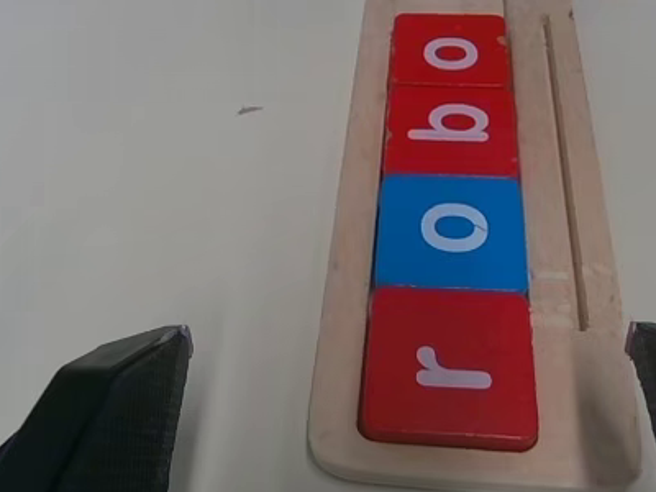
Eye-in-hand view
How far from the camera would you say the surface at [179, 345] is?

About 10.2cm

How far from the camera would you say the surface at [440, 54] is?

About 17.5cm

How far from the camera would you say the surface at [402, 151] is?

About 15.3cm

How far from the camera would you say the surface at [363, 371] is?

About 12.1cm

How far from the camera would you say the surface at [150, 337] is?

About 9.8cm

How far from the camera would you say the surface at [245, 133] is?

About 17.9cm

